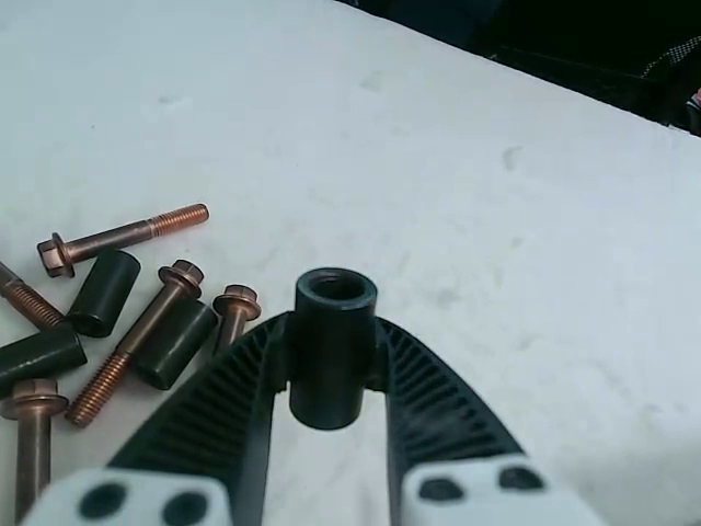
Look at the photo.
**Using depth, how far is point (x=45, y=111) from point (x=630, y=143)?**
15.8 inches

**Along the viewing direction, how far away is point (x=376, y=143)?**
12.8 inches

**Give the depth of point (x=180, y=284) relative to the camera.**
8.3 inches

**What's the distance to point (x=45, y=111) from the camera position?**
11.4 inches

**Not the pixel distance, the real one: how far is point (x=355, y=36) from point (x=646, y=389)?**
13.4 inches

